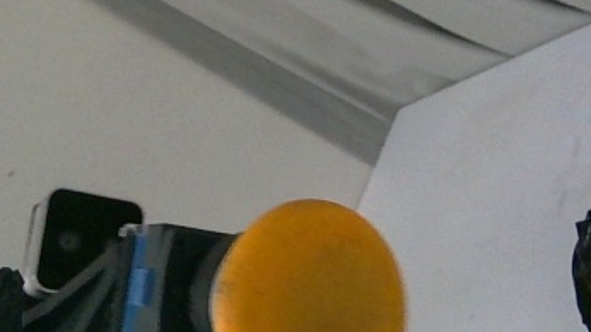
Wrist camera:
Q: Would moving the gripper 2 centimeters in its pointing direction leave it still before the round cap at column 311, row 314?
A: no
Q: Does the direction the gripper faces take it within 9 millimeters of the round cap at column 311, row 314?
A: no
